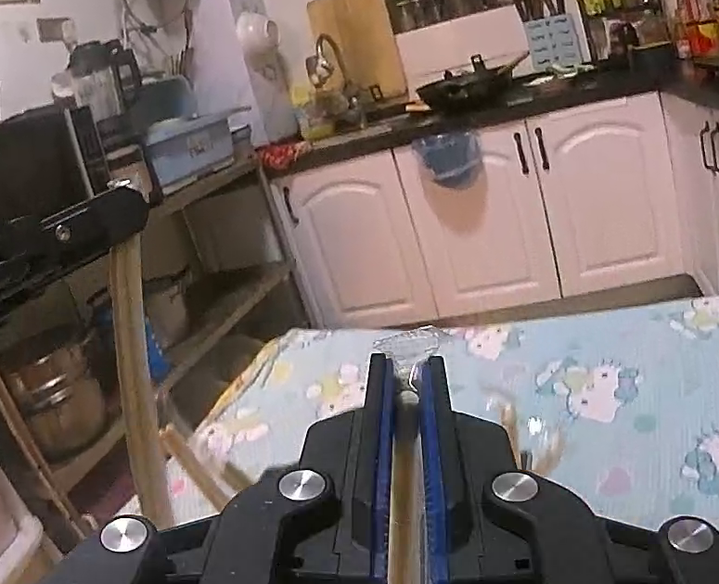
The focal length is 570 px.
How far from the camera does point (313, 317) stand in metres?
1.957

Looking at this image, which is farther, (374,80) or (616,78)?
(374,80)

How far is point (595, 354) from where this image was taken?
0.573 metres

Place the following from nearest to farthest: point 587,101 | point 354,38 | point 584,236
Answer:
1. point 587,101
2. point 584,236
3. point 354,38

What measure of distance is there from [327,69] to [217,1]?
1.760 feet

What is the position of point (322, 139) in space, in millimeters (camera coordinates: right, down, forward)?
(-137, -543, 1990)

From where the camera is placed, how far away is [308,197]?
1806 mm

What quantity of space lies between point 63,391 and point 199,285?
920 millimetres

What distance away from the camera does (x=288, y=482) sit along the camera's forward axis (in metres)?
0.080

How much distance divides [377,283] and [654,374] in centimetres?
139.9

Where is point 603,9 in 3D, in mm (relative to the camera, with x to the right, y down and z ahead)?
(859, -993, 1708)

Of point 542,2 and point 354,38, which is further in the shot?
point 354,38

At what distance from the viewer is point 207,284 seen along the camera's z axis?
186.3 cm

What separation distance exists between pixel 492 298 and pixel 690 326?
1.253 meters

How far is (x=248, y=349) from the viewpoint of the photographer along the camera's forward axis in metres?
1.599

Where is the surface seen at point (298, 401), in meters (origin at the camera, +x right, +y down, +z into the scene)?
(-0.075, 0.133, 0.680)

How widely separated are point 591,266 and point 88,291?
149.8cm

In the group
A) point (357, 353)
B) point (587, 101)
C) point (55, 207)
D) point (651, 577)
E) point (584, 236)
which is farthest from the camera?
point (584, 236)

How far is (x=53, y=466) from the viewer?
0.936 m

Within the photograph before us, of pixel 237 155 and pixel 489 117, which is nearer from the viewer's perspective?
pixel 489 117

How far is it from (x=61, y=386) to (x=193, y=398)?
50.2 centimetres

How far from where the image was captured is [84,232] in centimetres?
17.4

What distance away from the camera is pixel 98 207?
0.180 m
